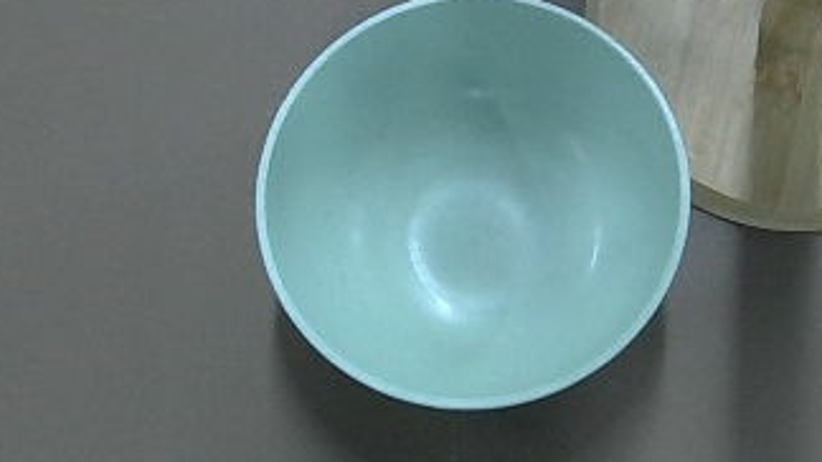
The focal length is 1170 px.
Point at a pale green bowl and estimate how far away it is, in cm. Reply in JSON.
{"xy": [470, 191], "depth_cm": 41.3}
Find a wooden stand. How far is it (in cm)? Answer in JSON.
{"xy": [810, 1], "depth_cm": 37.9}
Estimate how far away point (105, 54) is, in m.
0.44
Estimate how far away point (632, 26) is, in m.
0.43
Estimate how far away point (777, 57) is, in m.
0.41
